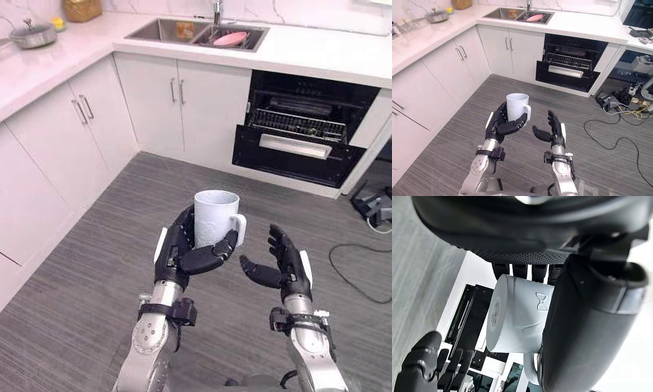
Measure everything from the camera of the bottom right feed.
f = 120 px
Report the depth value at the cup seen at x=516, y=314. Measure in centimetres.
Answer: Approximately 8.8 cm.
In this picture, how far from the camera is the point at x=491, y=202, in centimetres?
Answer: Approximately 3.9 cm.
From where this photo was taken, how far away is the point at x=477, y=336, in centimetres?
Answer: Approximately 82.2 cm.
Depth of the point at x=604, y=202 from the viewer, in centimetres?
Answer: Approximately 3.6 cm.
